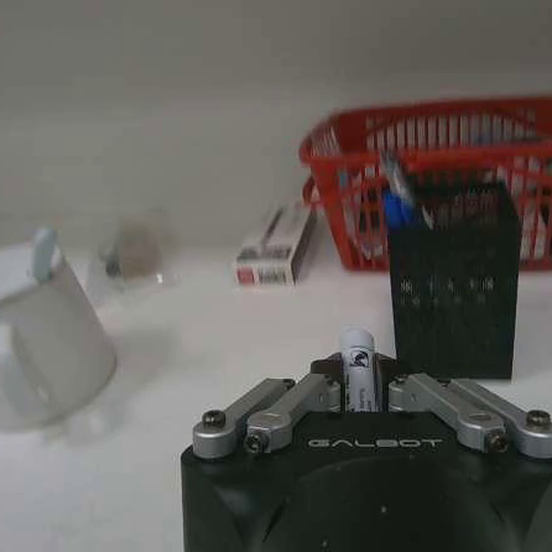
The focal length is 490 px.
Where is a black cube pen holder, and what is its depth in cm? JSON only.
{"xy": [456, 276], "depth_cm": 26.4}
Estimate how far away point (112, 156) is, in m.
0.600
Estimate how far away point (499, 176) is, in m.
0.349
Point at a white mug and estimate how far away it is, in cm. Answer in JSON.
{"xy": [20, 345], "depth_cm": 27.4}
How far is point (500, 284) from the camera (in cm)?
26.3
